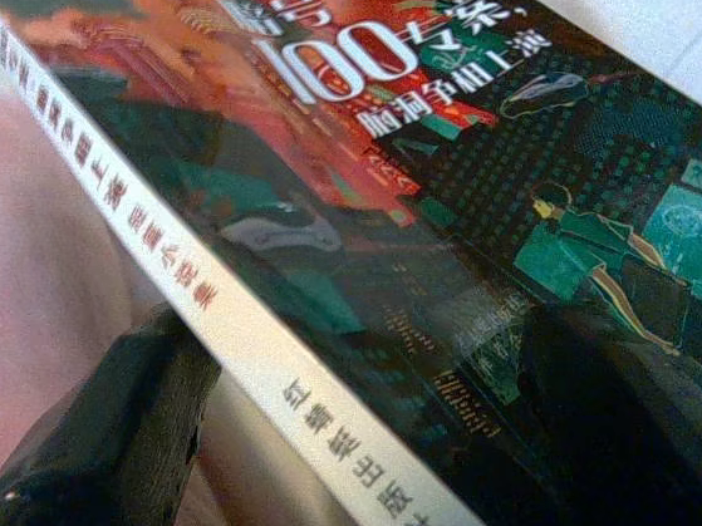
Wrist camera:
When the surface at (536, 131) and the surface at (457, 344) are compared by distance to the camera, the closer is the surface at (457, 344).
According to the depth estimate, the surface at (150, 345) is 6.7 cm from the camera.
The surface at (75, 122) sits 8.0 cm from the camera.
